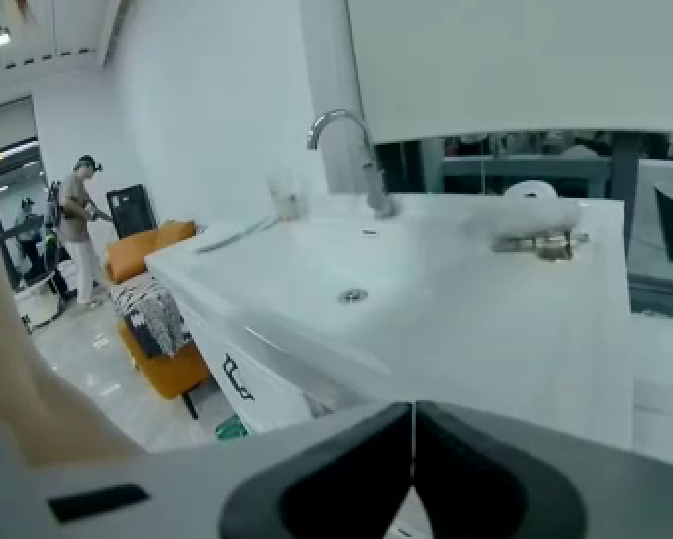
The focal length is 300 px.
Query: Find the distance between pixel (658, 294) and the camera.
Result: 55.3 cm
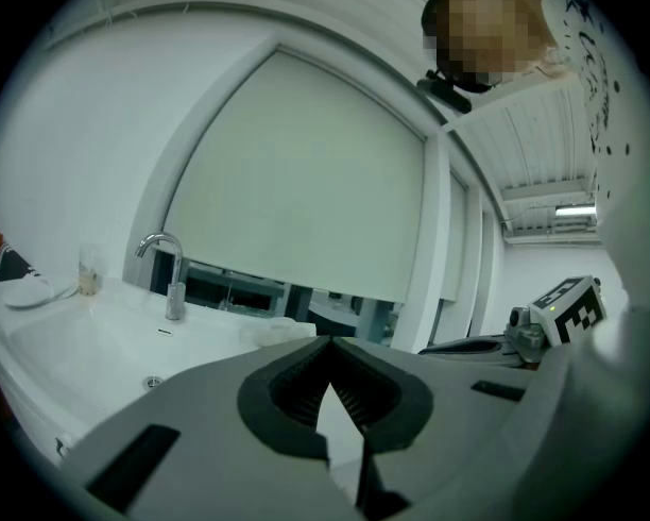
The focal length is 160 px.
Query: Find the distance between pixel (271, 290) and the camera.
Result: 127.8 cm
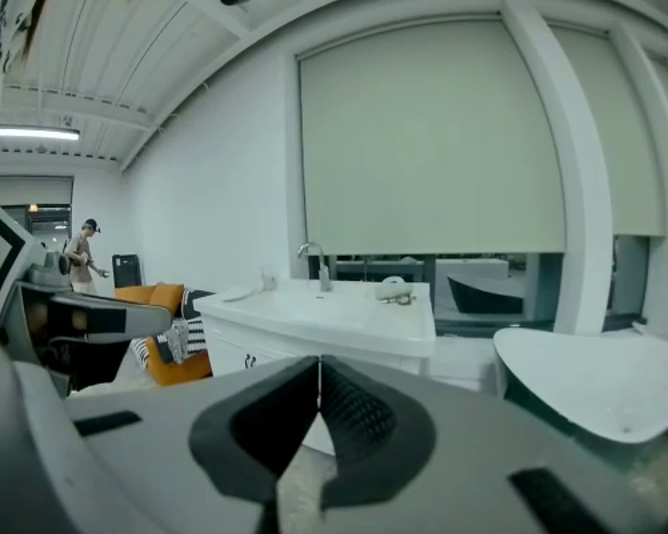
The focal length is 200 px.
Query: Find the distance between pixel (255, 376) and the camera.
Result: 8.0 cm
